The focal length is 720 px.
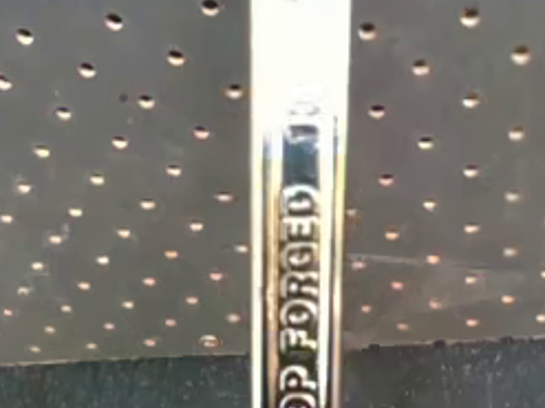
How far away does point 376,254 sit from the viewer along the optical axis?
245mm

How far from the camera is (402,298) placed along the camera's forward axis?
0.26 m

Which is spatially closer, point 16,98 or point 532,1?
point 532,1

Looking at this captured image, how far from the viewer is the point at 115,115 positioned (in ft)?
0.69

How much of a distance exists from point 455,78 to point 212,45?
65mm

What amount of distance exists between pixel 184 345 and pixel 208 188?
9.2cm

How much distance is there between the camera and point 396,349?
282 millimetres

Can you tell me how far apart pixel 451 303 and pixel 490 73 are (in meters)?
0.10

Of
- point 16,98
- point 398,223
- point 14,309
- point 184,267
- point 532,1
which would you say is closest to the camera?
point 532,1

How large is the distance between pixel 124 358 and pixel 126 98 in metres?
0.14

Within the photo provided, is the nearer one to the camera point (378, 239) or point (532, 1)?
point (532, 1)

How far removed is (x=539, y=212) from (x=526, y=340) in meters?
0.07

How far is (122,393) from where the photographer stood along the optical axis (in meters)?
0.29

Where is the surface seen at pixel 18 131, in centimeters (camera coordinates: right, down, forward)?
(-7.6, -2.2, 21.6)

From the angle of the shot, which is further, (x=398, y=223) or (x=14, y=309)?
(x=14, y=309)

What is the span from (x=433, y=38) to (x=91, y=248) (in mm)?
137

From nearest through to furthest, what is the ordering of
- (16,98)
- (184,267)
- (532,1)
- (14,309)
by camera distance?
(532,1) → (16,98) → (184,267) → (14,309)

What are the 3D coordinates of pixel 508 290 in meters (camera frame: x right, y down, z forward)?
(0.085, 0.031, 0.254)

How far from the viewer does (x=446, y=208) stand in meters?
0.23

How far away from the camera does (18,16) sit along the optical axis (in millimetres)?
188

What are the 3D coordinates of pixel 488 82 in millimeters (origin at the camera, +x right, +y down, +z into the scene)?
(58, -32, 194)

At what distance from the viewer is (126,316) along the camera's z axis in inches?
11.03

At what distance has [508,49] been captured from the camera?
0.610 ft
